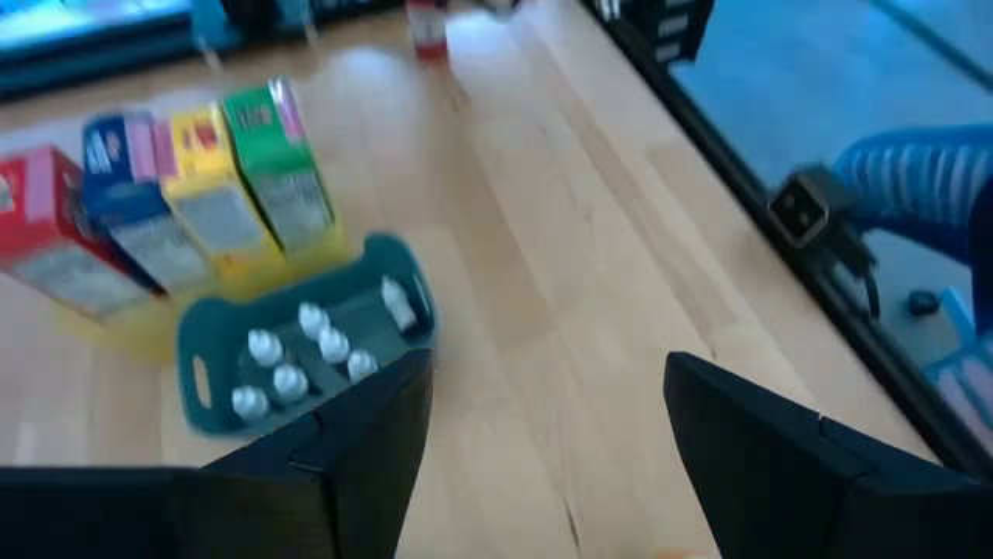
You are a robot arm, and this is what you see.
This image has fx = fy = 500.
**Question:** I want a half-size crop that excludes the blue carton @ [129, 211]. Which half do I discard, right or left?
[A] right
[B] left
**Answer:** B

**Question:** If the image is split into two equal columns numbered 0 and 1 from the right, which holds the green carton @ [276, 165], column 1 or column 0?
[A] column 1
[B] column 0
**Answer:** A

